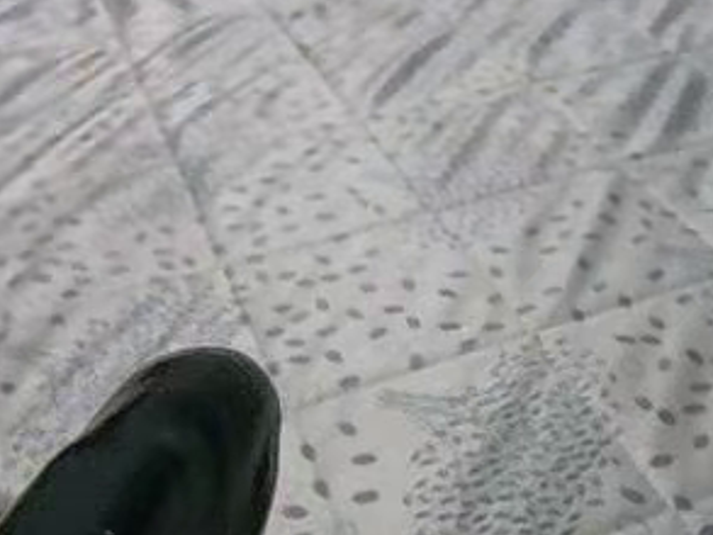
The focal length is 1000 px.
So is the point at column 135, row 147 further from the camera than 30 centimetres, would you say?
yes
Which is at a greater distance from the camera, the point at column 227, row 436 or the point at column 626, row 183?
the point at column 626, row 183
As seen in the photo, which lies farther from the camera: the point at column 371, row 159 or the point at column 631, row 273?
the point at column 371, row 159
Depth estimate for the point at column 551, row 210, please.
about 44.2 centimetres
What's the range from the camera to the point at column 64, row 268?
about 45.2 centimetres
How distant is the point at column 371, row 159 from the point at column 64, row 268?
about 15.0 centimetres
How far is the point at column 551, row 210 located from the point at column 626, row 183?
about 4.3 centimetres
